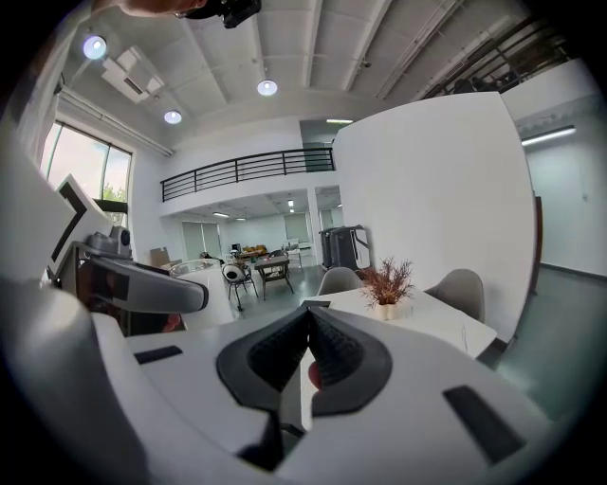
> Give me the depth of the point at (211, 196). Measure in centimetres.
Looks like 377.7 cm.
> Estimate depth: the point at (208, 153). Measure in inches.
It's about 149.3 in away.
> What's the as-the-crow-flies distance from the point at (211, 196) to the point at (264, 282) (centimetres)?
About 327.9 cm, straight-line.
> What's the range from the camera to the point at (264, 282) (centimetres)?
Around 244.1 cm.
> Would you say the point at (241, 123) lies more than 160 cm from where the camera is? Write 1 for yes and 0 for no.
1
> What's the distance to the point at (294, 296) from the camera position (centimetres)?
Approximately 248.9 cm.
